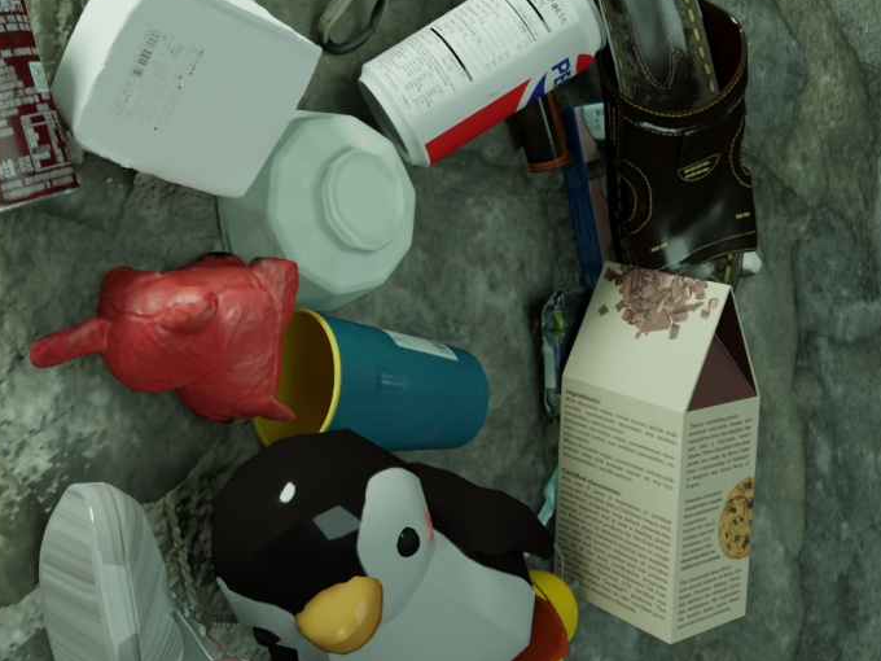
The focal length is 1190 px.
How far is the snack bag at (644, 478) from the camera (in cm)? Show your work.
Endpoints: (675, 274), (654, 637)
Actual size ≈ 22.3 cm
Size in the image = sqrt((675 - 654)^2 + (637 - 274)^2) = 364 px
Depth = focal length * actual size / size in the image = 1190 * 22.3 / 364 = 72.9 cm
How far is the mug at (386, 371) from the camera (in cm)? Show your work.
Endpoints: (280, 374), (483, 424)
Actual size ≈ 11.6 cm
Size in the image = sqrt((483 - 280)^2 + (424 - 374)^2) = 209 px
Depth = focal length * actual size / size in the image = 1190 * 11.6 / 209 = 66.0 cm
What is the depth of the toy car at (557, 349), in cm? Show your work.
Endpoints: (583, 285), (548, 415)
Actual size ≈ 8.7 cm
Size in the image = sqrt((583 - 548)^2 + (415 - 285)^2) = 135 px
Depth = focal length * actual size / size in the image = 1190 * 8.7 / 135 = 76.7 cm
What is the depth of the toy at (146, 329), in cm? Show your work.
Endpoints: (29, 347), (282, 354)
Actual size ≈ 12.5 cm
Size in the image = sqrt((282 - 29)^2 + (354 - 347)^2) = 253 px
Depth = focal length * actual size / size in the image = 1190 * 12.5 / 253 = 58.8 cm
